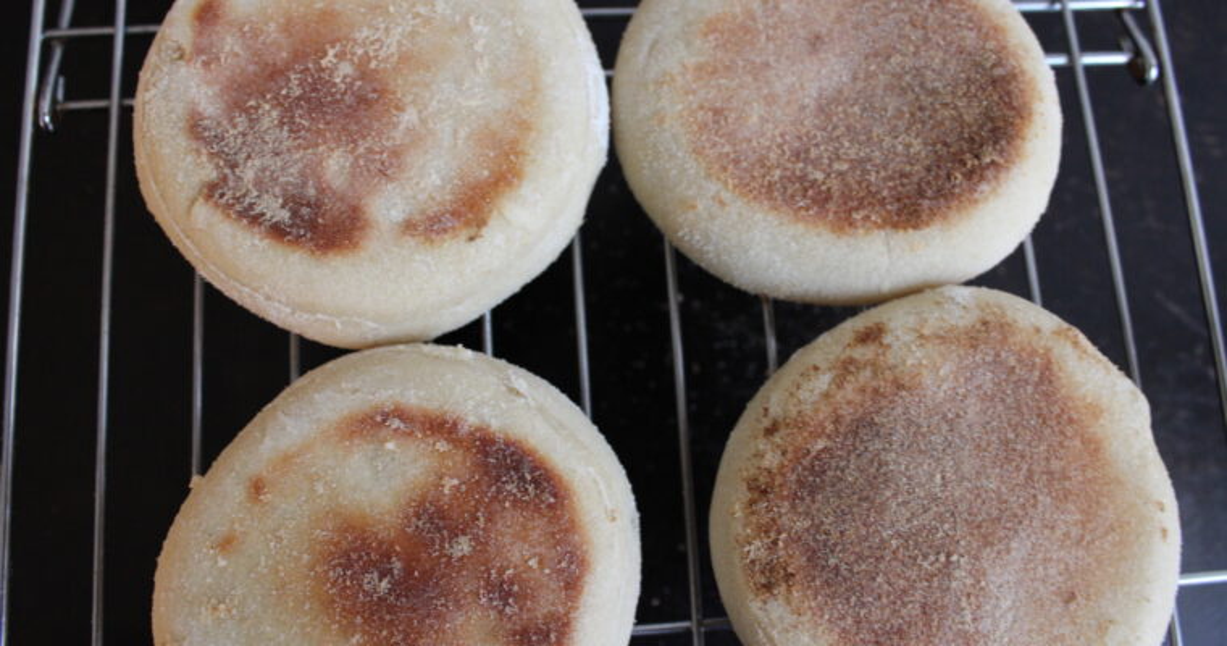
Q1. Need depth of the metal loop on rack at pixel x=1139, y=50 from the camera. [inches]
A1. about 13.4 inches

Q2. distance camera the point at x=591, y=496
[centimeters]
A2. about 29.5 centimeters

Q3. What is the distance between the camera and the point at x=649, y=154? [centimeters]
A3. about 31.4 centimeters

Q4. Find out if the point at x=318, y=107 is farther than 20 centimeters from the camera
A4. yes

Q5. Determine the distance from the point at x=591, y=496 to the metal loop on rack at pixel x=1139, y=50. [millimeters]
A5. about 154 millimeters

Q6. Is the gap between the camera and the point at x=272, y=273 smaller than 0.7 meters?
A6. yes

